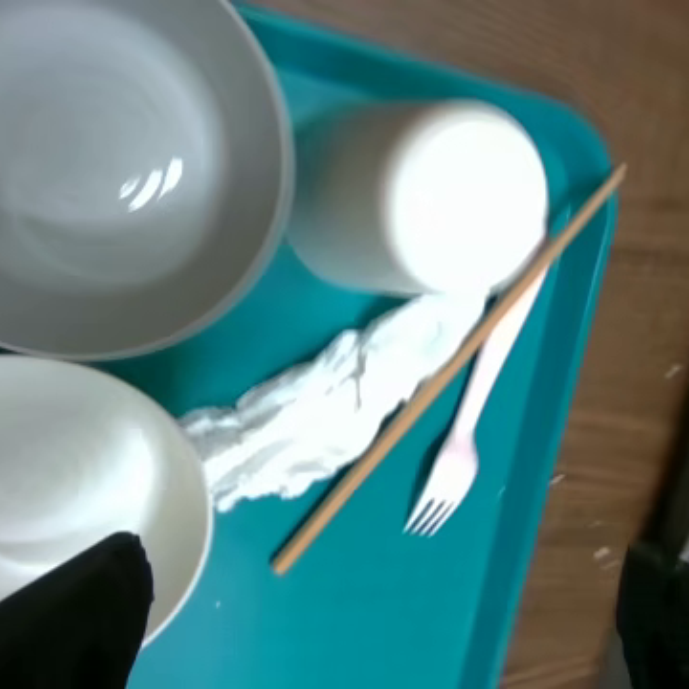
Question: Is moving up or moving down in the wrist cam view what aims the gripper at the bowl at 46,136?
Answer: up

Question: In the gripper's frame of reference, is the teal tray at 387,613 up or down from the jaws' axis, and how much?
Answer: down 189 millimeters

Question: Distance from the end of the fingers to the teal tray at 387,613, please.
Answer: 243 millimeters

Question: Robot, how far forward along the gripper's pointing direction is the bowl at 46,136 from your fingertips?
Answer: 142 millimeters

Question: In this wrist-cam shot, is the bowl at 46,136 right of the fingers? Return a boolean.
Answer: false

